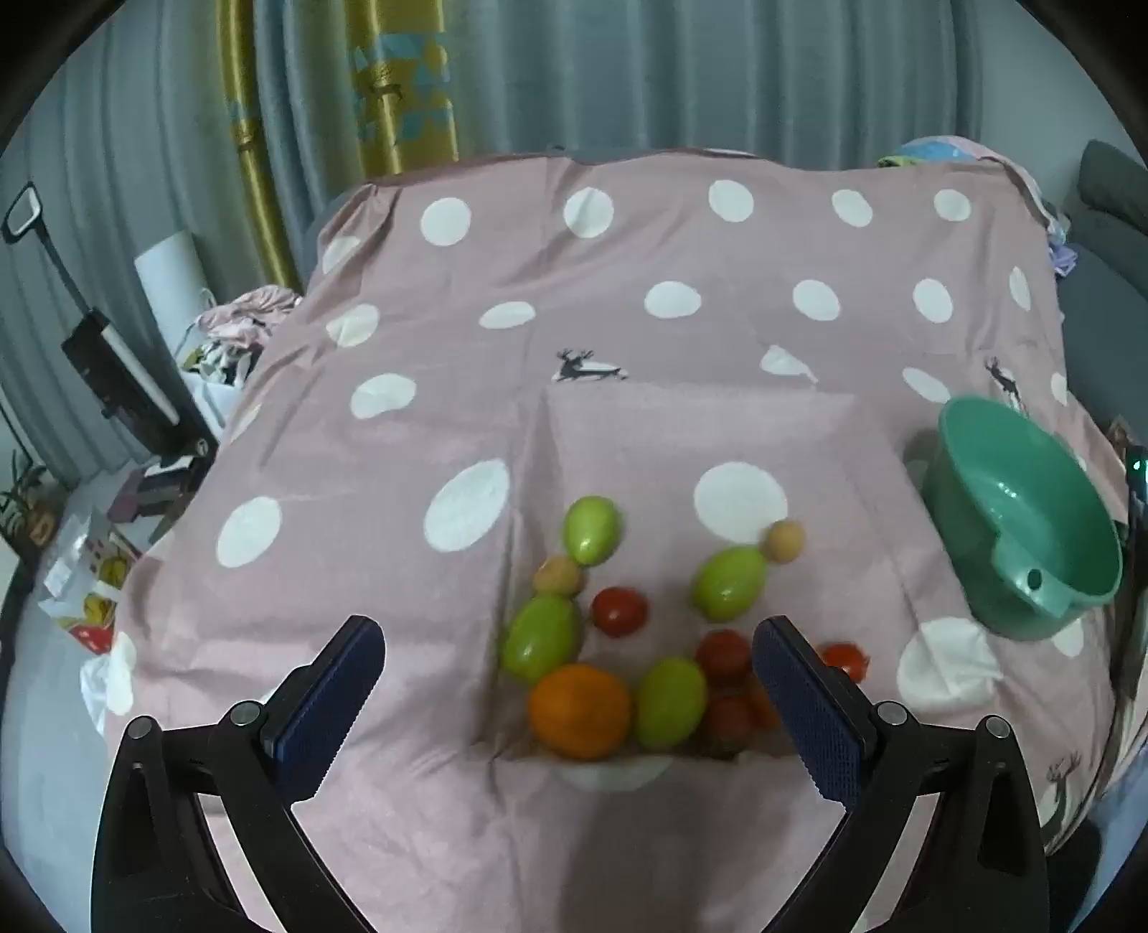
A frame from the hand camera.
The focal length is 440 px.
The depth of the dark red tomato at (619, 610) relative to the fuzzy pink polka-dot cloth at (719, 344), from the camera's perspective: closer.
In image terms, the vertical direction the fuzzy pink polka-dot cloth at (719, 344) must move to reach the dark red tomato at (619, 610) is down.
